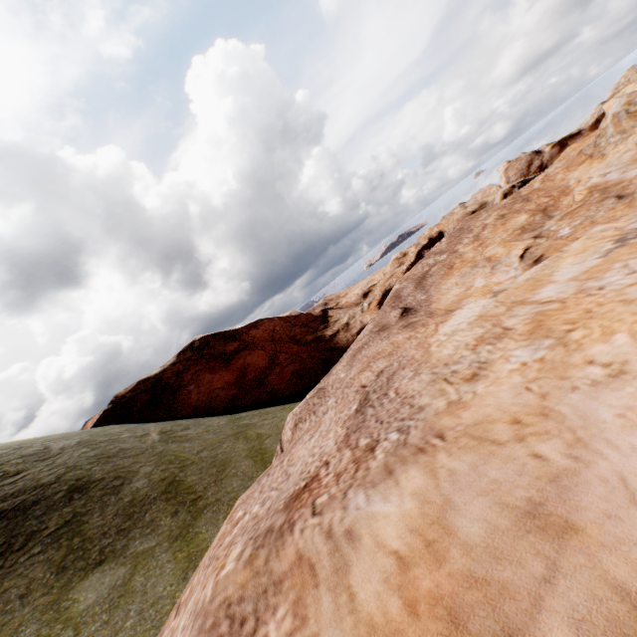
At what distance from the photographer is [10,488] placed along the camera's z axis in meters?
13.1

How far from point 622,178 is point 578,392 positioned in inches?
664

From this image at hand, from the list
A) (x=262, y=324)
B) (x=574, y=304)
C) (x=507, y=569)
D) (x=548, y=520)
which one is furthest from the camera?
(x=262, y=324)

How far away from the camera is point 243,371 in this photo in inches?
1059

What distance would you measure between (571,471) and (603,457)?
1.27 ft

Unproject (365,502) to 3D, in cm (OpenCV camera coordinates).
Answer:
(76, 295, 512)

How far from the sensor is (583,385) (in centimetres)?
481

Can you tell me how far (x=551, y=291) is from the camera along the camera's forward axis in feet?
25.4

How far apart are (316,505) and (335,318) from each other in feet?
107

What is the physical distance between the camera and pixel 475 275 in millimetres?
15945

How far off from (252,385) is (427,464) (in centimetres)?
2271

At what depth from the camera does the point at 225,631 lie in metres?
4.10

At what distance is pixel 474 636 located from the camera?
298cm

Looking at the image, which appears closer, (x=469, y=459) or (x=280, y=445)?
(x=469, y=459)

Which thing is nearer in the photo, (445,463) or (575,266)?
(445,463)

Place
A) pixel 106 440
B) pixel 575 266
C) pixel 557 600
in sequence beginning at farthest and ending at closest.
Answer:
pixel 106 440
pixel 575 266
pixel 557 600

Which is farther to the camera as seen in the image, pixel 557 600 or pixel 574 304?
pixel 574 304

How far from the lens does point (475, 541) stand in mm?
3732

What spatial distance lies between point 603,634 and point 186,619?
5489 mm

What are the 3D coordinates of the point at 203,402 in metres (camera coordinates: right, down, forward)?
(-8.71, 6.37, 24.14)

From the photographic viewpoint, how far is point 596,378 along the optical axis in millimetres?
4754

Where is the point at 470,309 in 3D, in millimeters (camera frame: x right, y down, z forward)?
(4967, -309, 10422)

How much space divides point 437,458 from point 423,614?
2.19 meters
